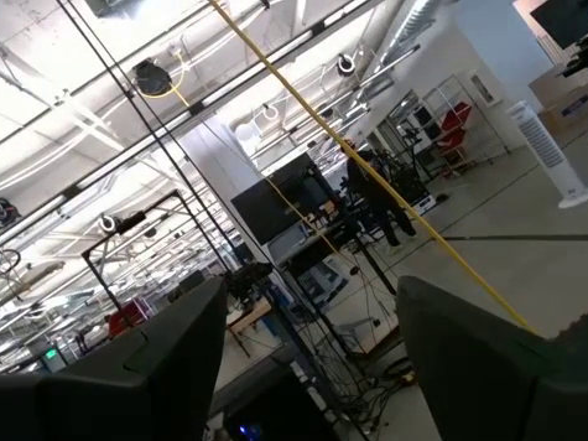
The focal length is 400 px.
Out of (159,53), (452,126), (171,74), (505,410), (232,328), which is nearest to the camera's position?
(505,410)

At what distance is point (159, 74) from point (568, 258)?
315.1 cm

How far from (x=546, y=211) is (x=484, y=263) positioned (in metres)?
0.690

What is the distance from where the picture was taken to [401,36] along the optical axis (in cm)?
511.3

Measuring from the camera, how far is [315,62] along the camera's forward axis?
486.0cm

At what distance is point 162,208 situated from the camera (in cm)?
311.3

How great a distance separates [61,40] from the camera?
2.487 m

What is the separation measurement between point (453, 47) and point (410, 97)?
29.41 inches

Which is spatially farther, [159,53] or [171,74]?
[171,74]

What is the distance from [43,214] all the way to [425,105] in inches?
178.05

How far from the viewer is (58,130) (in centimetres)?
327.5

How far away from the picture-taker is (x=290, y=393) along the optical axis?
2.165m

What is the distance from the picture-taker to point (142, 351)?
64mm

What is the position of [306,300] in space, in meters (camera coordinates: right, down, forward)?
(0.080, 0.549, 2.763)

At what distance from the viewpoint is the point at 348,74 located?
16.705 feet

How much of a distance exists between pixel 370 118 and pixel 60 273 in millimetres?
4198

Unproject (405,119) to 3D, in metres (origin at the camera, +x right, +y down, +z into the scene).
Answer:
(1.427, -1.301, 5.280)

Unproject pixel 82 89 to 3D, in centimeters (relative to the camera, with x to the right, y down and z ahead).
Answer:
(-161.7, -99.6, 296.2)

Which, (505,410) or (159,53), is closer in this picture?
(505,410)

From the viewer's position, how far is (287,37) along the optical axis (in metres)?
3.382

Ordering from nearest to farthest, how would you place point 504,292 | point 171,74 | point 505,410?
point 505,410 < point 504,292 < point 171,74

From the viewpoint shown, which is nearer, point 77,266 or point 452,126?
point 77,266

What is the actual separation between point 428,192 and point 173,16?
3822 millimetres
